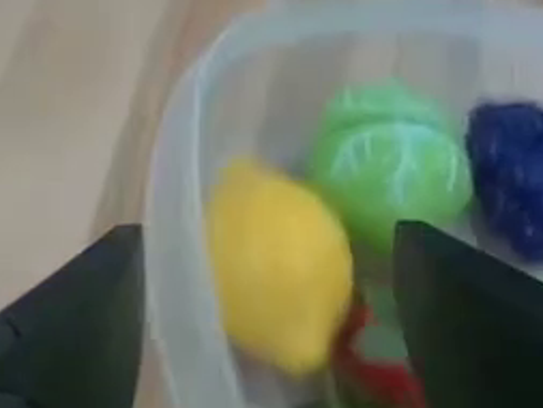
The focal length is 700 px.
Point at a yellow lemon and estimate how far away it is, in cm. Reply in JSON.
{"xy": [275, 232], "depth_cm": 17.6}
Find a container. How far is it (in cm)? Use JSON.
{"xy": [471, 50], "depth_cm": 28.5}
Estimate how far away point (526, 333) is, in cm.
6.8
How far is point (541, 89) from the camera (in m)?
0.282
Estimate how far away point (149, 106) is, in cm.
23.7
